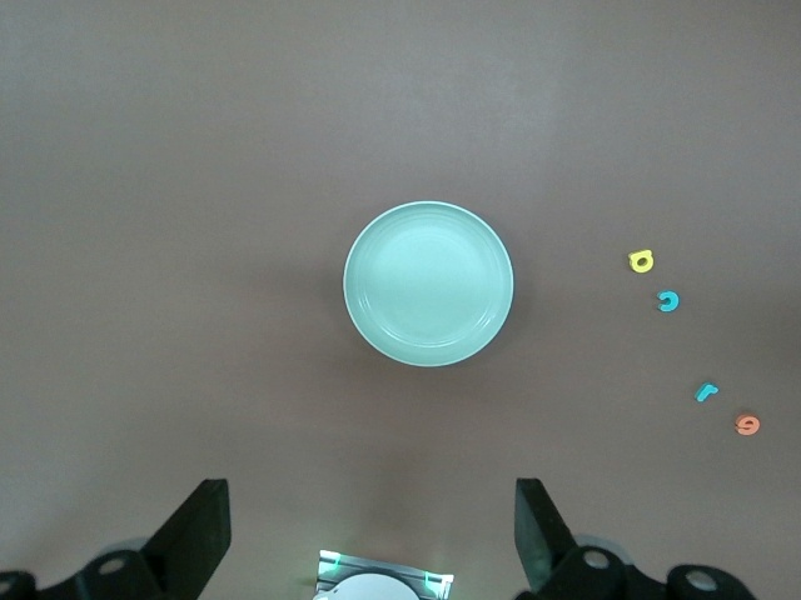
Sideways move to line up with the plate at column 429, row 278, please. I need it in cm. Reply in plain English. The TCP must translate sideways to align with the plate at column 429, row 278, by 4.0 cm to the right.
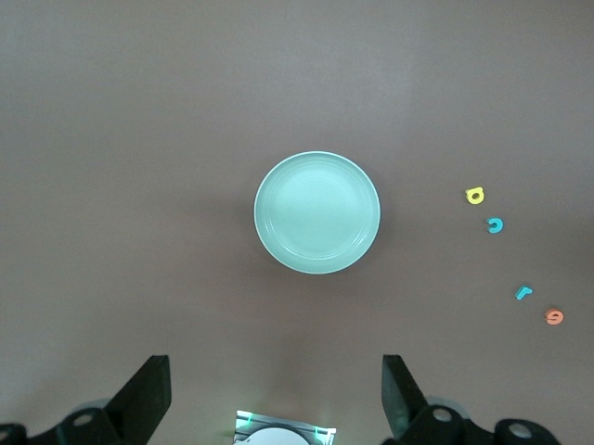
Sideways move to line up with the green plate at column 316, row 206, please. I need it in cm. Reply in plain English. The TCP must translate sideways to align with the green plate at column 316, row 206, by 3.7 cm to the right.
